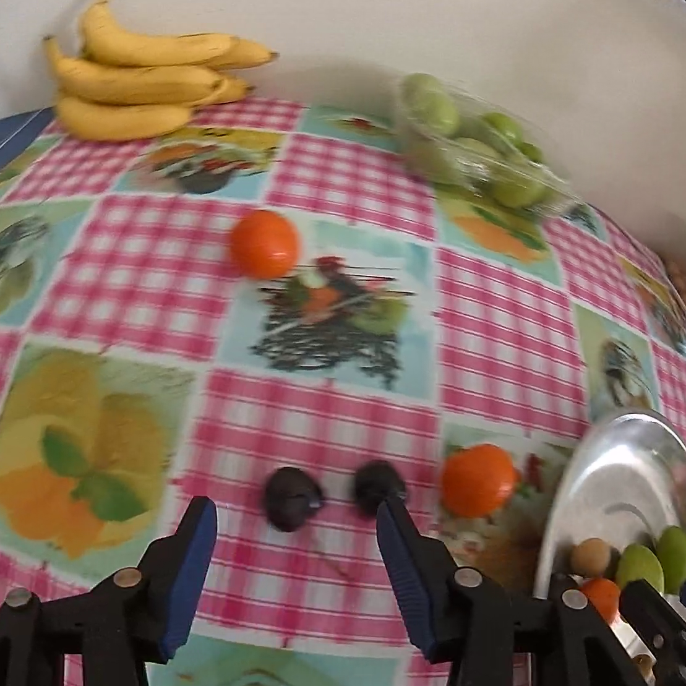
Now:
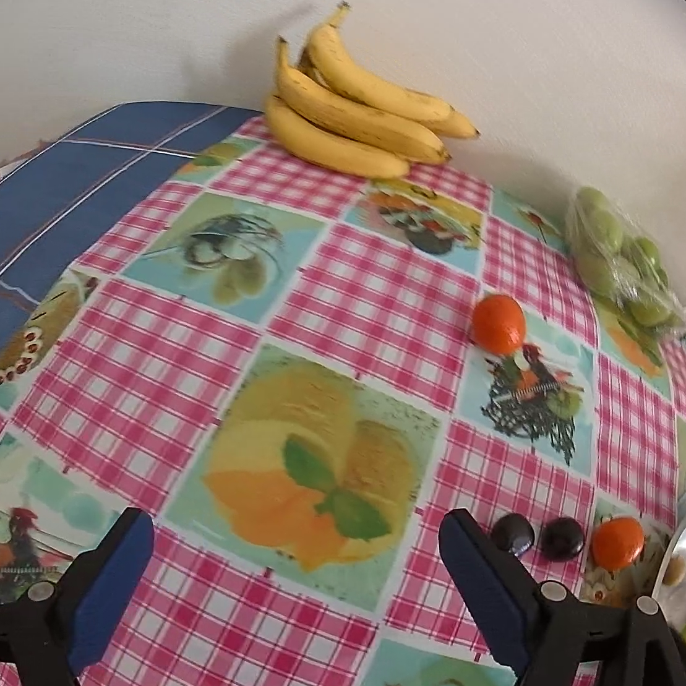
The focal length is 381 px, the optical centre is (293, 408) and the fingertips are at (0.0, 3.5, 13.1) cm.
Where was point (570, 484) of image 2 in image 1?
[396, 413]
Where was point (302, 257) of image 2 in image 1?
[68, 243]
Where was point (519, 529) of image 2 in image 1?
[297, 485]
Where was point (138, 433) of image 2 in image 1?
out of view
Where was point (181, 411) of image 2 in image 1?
out of view
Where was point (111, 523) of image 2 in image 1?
out of view
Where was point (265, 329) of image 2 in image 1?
[26, 328]
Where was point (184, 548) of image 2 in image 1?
out of view
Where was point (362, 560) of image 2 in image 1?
[122, 543]
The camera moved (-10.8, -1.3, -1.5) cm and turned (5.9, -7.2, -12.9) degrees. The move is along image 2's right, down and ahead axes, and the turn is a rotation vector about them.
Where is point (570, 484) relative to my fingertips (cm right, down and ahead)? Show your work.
In image 1: (396, 413)
Lens distortion: too large to triangulate
Depth ≈ 19.7 cm
Right of the camera ≈ 18.1 cm
Down from the camera ≈ 4.9 cm
From the fingertips = (right, down, depth) − fingertips = (18.1, 4.9, 19.7) − (0.0, 3.5, 13.1) = (18.1, 1.4, 6.6) cm
Would the fingertips close on that exact spot? no
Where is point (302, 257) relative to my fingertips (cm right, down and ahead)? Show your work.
In image 1: (68, 243)
Lens distortion: too large to triangulate
Depth ≈ 25.8 cm
Right of the camera ≈ 0.6 cm
Down from the camera ≈ -10.9 cm
From the fingertips = (right, down, depth) − fingertips = (0.6, -10.9, 25.8) − (0.0, 3.5, 13.1) = (0.6, -14.4, 12.7) cm
Would the fingertips close on that exact spot? no
